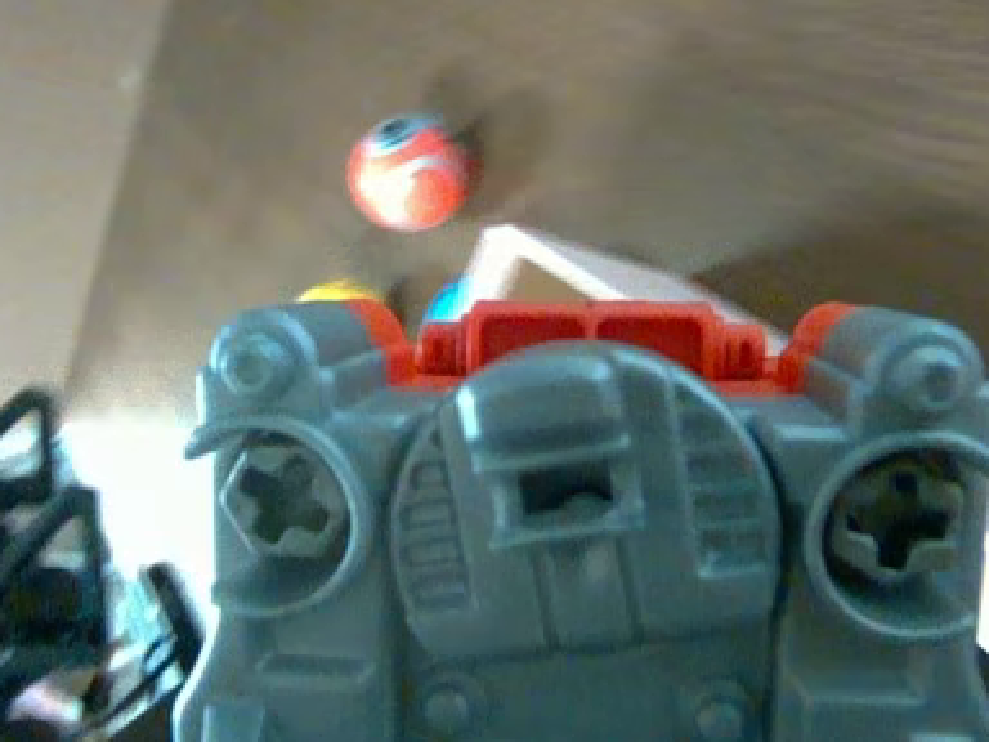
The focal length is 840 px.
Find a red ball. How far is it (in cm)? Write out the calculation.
Pixel: (408, 161)
Endpoints: (368, 133), (450, 215)
Size in pixels = √((450 - 368)² + (215 - 133)²) = 116 px
True size ≈ 6.2 cm
Depth = focal length · true size / size in pixels = 840 · 6.2 / 116 = 44.9 cm
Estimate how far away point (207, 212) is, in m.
0.702
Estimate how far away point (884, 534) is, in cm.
7.0
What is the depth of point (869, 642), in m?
0.068
